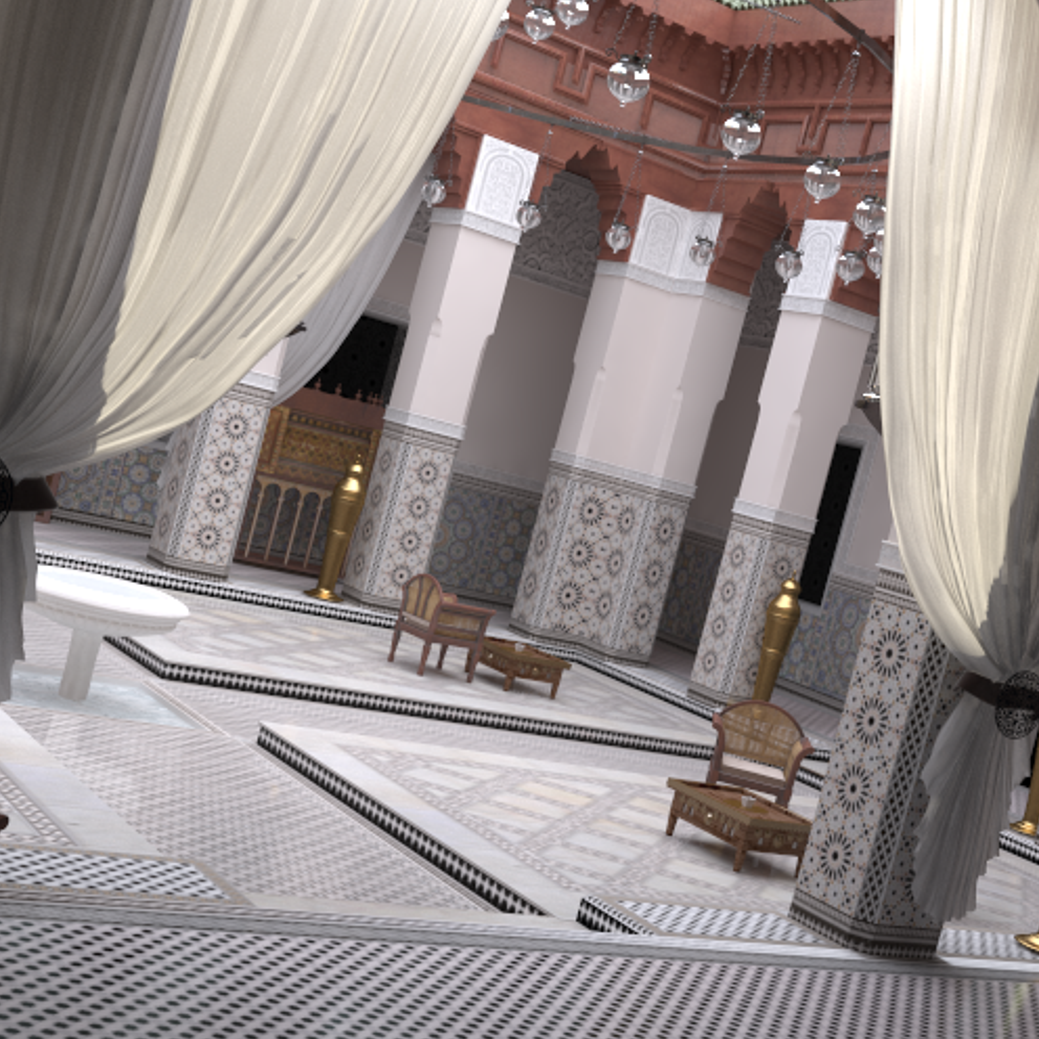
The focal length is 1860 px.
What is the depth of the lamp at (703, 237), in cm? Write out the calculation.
Opposite edges: (728, 157), (700, 267)
Real span: about 34.1 cm
Apparent span = sqrt((728 - 700)^2 + (267 - 157)^2) = 114 px
Depth = focal length * real span / apparent span = 1860 * 34.1 / 114 = 556.4 cm
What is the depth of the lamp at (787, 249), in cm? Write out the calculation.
Opposite edges: (804, 170), (789, 285)
Real span: about 33.5 cm
Apparent span = sqrt((804 - 789)^2 + (285 - 170)^2) = 116 px
Depth = focal length * real span / apparent span = 1860 * 33.5 / 116 = 537.2 cm
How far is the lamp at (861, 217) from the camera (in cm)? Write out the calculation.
Opposite edges: (870, 164), (862, 275)
Real span: about 30.4 cm
Apparent span = sqrt((870 - 862)^2 + (275 - 164)^2) = 111 px
Depth = focal length * real span / apparent span = 1860 * 30.4 / 111 = 509.4 cm
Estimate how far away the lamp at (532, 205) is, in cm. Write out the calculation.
Opposite edges: (545, 129), (531, 230)
Real span: about 32.2 cm
Apparent span = sqrt((545 - 531)^2 + (230 - 129)^2) = 102 px
Depth = focal length * real span / apparent span = 1860 * 32.2 / 102 = 587.2 cm
